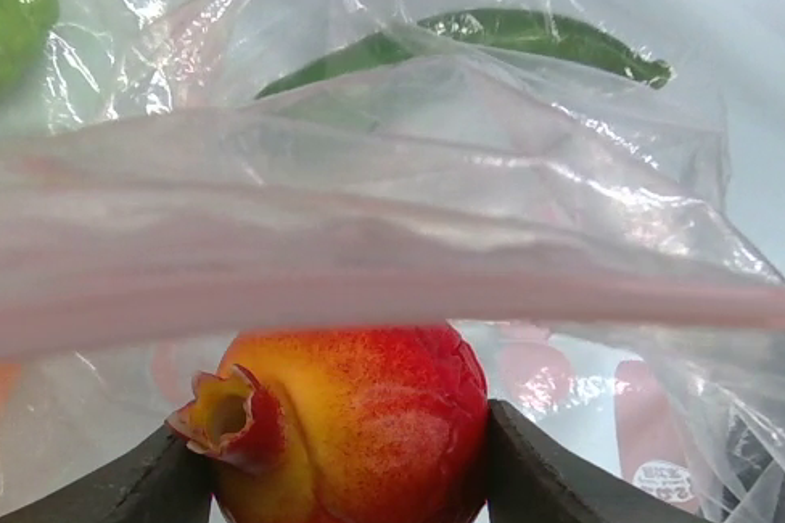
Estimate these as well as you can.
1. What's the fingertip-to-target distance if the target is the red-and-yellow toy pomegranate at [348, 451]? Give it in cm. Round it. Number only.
4
